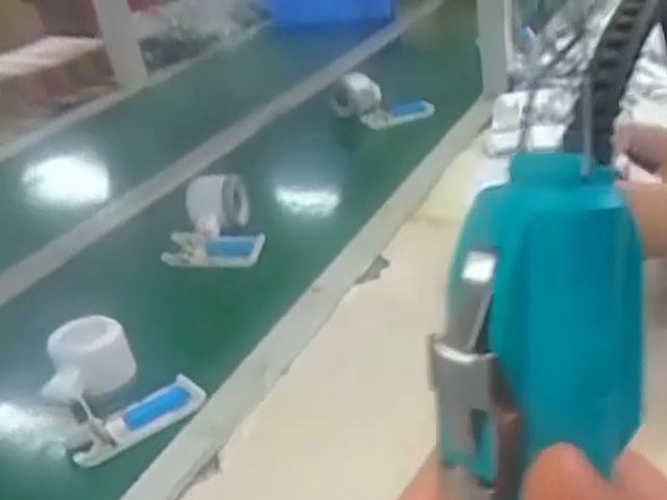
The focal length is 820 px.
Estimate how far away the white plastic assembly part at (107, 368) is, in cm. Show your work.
Endpoints: (74, 462), (204, 391)
Physical size ≈ 11.7 cm
Apparent size = sqrt((204 - 74)^2 + (462 - 391)^2) = 148 px
Depth = focal length * physical size / apparent size = 820 * 11.7 / 148 = 64.8 cm
